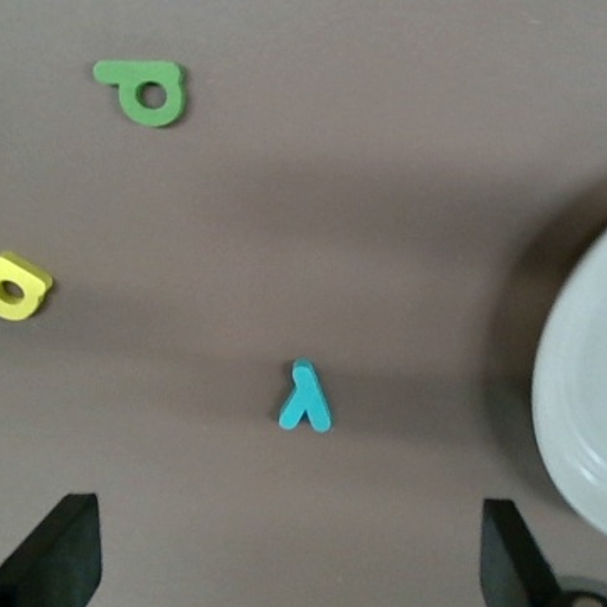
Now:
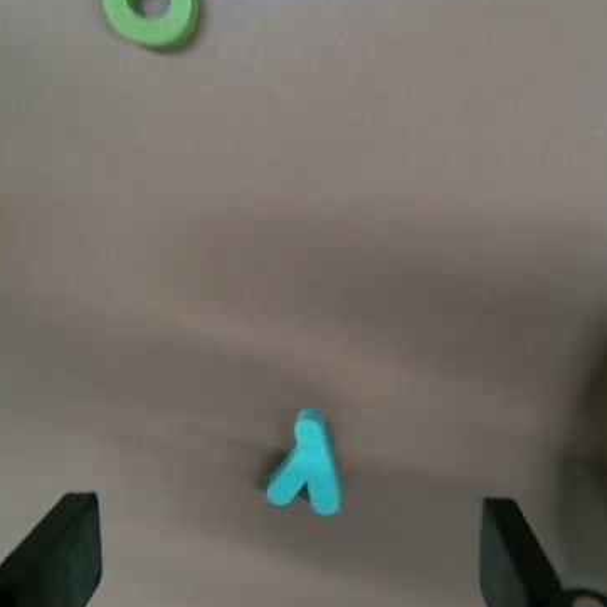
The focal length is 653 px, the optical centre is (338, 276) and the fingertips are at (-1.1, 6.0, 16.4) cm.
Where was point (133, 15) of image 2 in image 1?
[142, 108]
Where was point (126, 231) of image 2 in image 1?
[154, 253]
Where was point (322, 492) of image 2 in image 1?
[317, 416]
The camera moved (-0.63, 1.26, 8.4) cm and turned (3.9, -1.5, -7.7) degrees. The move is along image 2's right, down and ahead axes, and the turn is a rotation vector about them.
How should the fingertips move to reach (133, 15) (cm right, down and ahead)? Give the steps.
Same point in image 1: (142, 108)
Lens distortion: small
Without the rotation = (142, 108) rotated by (-3.9, 1.5, 7.7) degrees = (184, 133)
Disparity in y = 133 - 15 = 118 px
Pixels from centre = 133 - 276 = -143 px
Depth = (focal length * move down - pixels from centre * move ahead) / disparity = (653 * 1.26 - (-143) * 8.4) / 118 = (822.78 - (-1201.2)) / 118 = 2023.98 / 118 = 17.2 cm
Right of the camera = (x - centre x) * depth / focal length = (133 - 338) * 17.2 / 653 = -5.4 cm
Down from the camera = (y - centre y) * depth / focal length = (15 - 276) * 17.2 / 653 = -6.9 cm
Offset = (right, down, depth) - fingertips = (-5.4, -6.9, 17.2) - (-1.1, 6.0, 16.4) = (-4.3, -12.9, 0.8) cm
Between the fingers? no
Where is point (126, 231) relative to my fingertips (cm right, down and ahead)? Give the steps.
Same point in image 1: (154, 253)
Lens distortion: small
Without the rotation = (154, 253) rotated by (-3.9, 1.5, 7.7) degrees = (174, 274)
Disparity in x = 174 - 126 = 48 px
Pixels from centre = 174 - 338 = -164 px
Depth = (focal length * move right - pixels from centre * move ahead) / disparity = (653 * (-0.63) - (-164) * 8.4) / 48 = (-411.39 - (-1377.6)) / 48 = 966.21 / 48 = 20.1 cm
Right of the camera = (x - centre x) * depth / focal length = (126 - 338) * 20.1 / 653 = -6.5 cm
Down from the camera = (y - centre y) * depth / focal length = (231 - 276) * 20.1 / 653 = -1.4 cm
Offset = (right, down, depth) - fingertips = (-6.5, -1.4, 20.1) - (-1.1, 6.0, 16.4) = (-5.4, -7.4, 3.7) cm
Between the fingers? no
